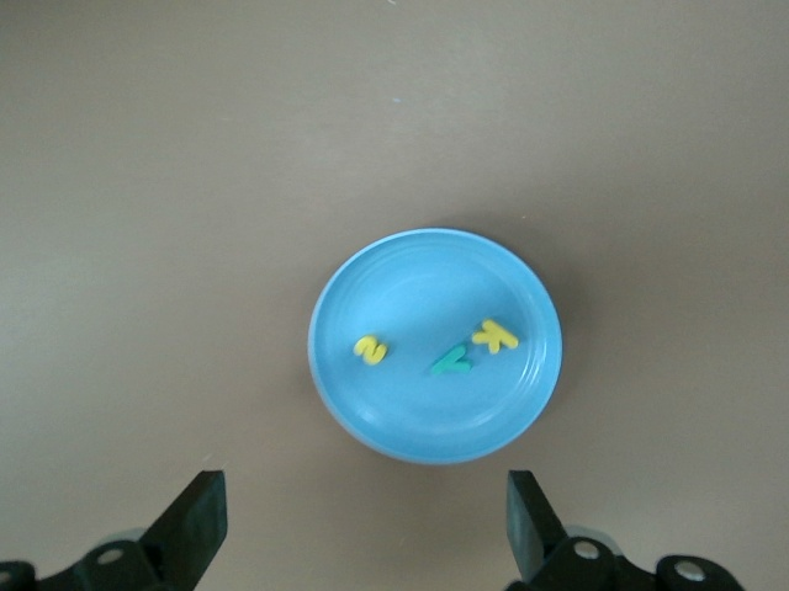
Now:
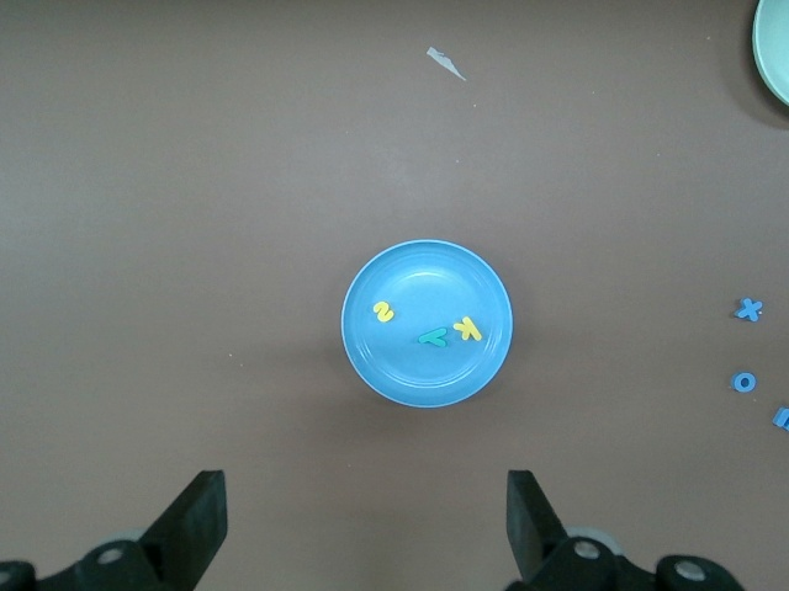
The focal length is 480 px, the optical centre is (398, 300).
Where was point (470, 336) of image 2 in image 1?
[501, 346]
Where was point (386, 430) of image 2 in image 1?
[429, 491]
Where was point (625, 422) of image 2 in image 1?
[766, 395]
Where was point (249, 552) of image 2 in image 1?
out of view
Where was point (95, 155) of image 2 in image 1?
out of view
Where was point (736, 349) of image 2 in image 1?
out of view
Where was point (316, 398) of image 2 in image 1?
[326, 476]
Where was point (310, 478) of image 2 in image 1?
[354, 568]
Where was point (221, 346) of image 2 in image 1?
[188, 447]
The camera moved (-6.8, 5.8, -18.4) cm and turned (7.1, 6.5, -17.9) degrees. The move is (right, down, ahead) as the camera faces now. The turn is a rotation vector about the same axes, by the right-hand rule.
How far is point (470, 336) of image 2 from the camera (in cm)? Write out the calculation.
Same point in image 1: (501, 346)
Lens distortion: small
Without the rotation = (501, 346) rotated by (-7.1, -6.5, 17.9) degrees = (419, 426)
Shift in y = 426 - 336 = 90 px
Pixels from centre = 426 - 300 = 126 px
Depth = (focal length * move down - pixels from centre * move ahead) / shift = (480 * 5.8 - 126 * (-18.4)) / 90 = (2784 - (-2318.4)) / 90 = 5102.4 / 90 = 56.7 cm
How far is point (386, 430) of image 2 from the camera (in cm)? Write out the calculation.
Same point in image 1: (429, 491)
Lens distortion: small
Without the rotation = (429, 491) rotated by (-7.1, -6.5, 17.9) degrees = (302, 556)
Shift in y = 556 - 430 = 126 px
Pixels from centre = 556 - 300 = 256 px
Depth = (focal length * move down - pixels from centre * move ahead) / shift = (480 * 5.8 - 256 * (-18.4)) / 126 = (2784 - (-4710.4)) / 126 = 7494.4 / 126 = 59.5 cm
